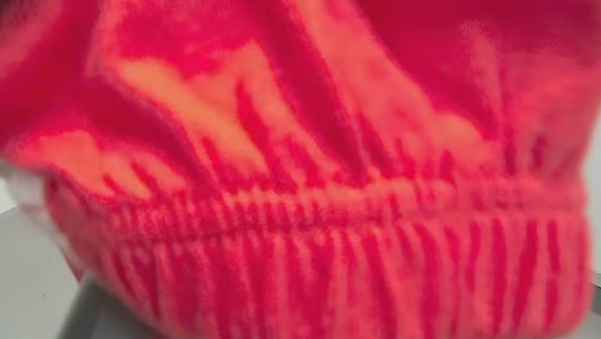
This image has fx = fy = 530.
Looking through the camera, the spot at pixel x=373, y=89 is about 0.07 metres away.
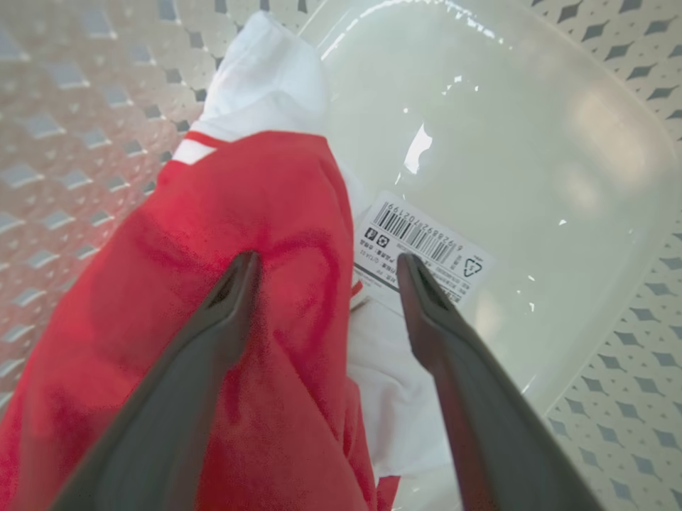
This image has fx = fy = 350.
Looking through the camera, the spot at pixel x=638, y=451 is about 0.14 metres away.
